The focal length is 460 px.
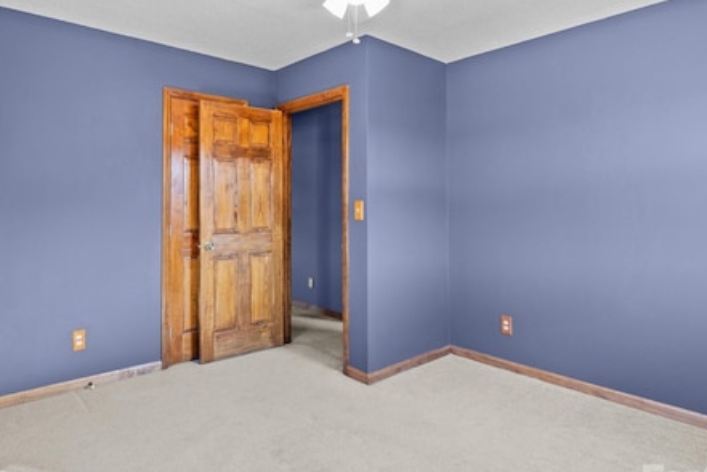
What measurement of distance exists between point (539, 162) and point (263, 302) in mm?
2498

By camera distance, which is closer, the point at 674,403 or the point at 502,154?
the point at 674,403

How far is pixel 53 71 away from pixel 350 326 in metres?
2.77

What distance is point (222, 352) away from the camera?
3778 mm

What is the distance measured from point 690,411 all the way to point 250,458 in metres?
2.56

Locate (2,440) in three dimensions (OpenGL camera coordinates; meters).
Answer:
(-1.89, -1.10, -2.32)

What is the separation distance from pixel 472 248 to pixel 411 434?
1.81 meters

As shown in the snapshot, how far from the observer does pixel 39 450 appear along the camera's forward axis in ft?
7.41

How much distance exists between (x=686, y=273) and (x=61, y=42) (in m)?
4.23

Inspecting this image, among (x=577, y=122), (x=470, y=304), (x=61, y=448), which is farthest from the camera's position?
(x=470, y=304)

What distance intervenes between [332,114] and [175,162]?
232 cm

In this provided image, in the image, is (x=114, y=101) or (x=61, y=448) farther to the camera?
(x=114, y=101)

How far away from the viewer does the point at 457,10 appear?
9.96 ft

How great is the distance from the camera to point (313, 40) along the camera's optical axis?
137 inches

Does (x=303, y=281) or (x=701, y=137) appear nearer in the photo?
(x=701, y=137)

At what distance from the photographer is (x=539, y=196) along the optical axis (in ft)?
12.0

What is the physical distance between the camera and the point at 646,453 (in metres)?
2.64

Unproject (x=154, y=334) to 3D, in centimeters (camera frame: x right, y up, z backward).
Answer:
(-154, -76, -345)

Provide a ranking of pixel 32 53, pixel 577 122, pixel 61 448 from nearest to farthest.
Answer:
pixel 61 448 < pixel 32 53 < pixel 577 122

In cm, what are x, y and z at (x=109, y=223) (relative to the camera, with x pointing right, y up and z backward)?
(-178, 9, -317)

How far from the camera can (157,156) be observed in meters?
3.42

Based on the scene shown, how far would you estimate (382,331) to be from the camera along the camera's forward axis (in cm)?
357

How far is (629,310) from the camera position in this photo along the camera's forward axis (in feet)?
10.7
